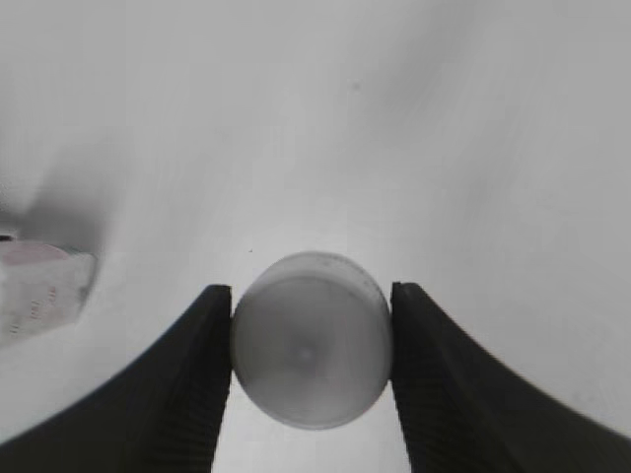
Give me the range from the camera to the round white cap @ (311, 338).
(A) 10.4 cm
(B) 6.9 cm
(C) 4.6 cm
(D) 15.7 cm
A
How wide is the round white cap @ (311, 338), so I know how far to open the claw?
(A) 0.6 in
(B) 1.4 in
B
